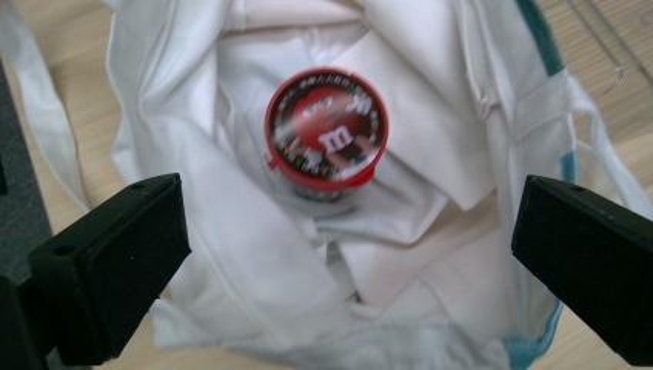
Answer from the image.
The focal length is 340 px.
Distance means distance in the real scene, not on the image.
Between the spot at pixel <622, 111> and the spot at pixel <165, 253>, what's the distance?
341mm
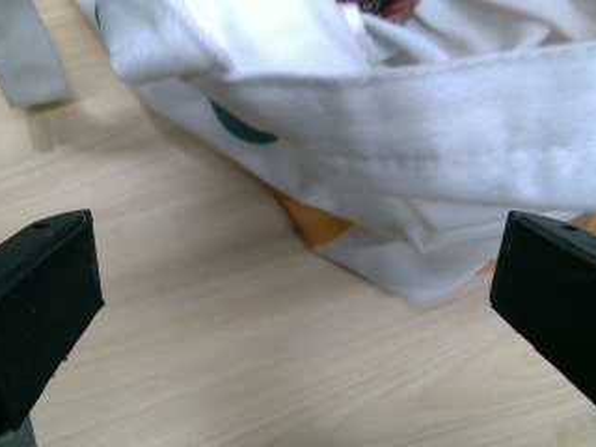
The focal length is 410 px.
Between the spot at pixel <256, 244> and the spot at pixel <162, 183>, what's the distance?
51mm
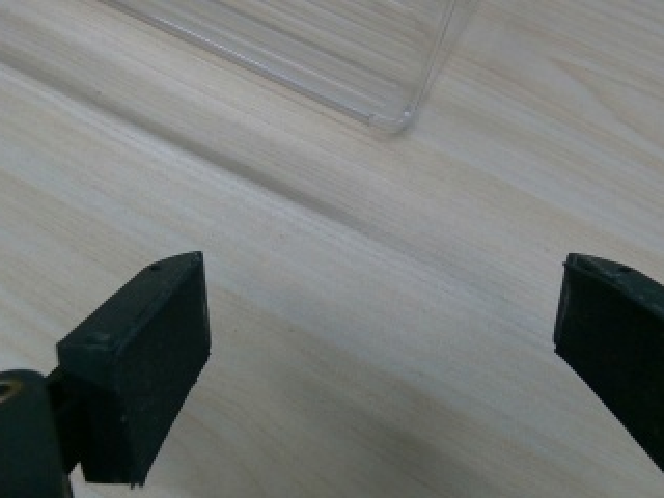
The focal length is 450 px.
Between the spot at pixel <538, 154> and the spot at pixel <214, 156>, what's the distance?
119mm
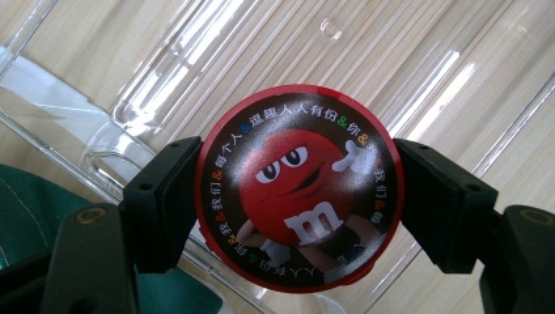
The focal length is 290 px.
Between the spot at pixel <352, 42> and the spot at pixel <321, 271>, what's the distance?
143mm
